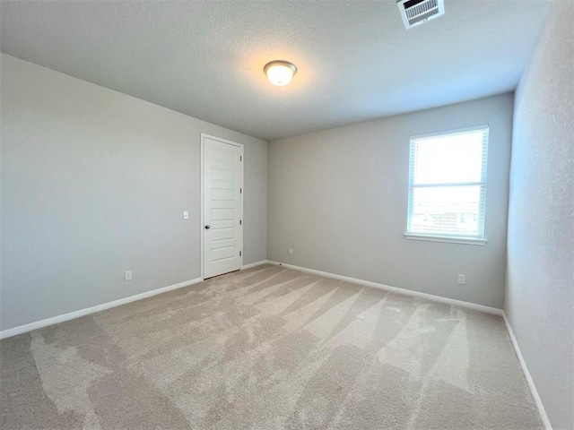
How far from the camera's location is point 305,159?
445cm

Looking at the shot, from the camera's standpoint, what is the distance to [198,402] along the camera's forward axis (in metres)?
1.51

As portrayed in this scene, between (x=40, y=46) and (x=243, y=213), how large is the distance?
322 cm

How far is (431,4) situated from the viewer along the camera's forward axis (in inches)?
60.1

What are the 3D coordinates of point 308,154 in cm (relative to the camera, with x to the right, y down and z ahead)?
(41, -114, 440)

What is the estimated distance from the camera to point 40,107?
7.72 ft

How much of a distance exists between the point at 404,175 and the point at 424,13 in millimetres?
2115

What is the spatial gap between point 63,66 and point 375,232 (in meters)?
4.25

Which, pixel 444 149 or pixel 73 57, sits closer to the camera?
pixel 73 57

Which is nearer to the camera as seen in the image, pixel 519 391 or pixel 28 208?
pixel 519 391

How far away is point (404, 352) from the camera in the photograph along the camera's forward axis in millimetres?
2066

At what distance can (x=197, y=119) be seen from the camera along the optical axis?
3.70 metres

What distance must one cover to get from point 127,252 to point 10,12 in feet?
7.70

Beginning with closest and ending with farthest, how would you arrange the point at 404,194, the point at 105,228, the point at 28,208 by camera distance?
the point at 28,208, the point at 105,228, the point at 404,194

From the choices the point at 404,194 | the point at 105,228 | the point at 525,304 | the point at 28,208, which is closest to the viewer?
the point at 525,304

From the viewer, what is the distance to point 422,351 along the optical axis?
2.08m

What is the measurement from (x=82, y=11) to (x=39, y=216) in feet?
6.38

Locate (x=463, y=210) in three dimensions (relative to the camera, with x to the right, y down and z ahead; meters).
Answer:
(2.29, -0.05, 3.03)

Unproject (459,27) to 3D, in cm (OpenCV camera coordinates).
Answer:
(128, -139, 173)

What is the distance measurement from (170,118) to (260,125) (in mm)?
1384

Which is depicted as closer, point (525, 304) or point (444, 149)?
point (525, 304)

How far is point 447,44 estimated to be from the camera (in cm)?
191

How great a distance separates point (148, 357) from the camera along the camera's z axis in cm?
195
